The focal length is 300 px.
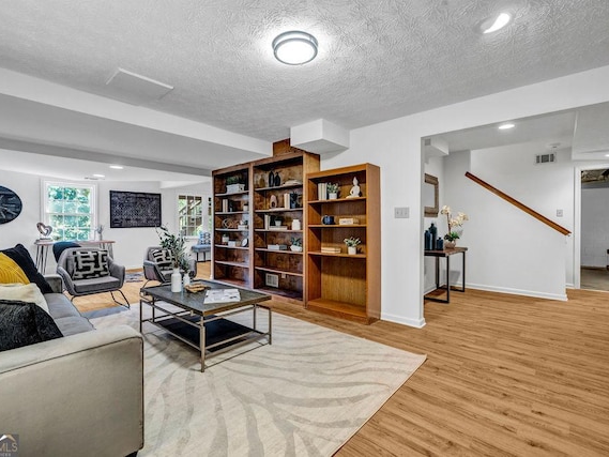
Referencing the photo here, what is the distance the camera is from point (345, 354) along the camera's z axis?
8.80 feet

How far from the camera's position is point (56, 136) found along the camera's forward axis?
3344 mm

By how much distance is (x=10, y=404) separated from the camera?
1.07 meters

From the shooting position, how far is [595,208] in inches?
290

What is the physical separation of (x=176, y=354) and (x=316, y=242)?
7.39 ft

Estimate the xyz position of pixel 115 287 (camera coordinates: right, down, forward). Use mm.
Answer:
(-2460, 764, 3854)

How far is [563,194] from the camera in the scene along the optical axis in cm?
544

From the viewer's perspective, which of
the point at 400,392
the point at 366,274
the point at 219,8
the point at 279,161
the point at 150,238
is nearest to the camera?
the point at 219,8

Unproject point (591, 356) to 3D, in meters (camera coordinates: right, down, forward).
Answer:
(2.47, 1.11, 2.72)

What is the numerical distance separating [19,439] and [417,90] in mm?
3415

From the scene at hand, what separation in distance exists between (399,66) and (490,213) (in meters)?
3.76

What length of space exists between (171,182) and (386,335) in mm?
6699

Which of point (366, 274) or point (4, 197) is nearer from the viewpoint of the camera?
point (366, 274)

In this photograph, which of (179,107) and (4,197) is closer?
(179,107)

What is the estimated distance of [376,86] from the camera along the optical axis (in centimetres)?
275

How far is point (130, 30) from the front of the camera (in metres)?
1.89

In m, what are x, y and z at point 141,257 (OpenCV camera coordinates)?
(-4.13, 0.73, 7.57)

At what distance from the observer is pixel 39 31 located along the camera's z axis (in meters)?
1.86

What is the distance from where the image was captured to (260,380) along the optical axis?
7.33 feet

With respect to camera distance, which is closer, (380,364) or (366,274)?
(380,364)

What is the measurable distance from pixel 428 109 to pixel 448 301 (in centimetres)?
262

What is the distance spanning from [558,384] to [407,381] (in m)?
1.07

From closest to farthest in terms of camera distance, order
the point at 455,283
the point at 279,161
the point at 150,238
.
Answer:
the point at 279,161 → the point at 455,283 → the point at 150,238
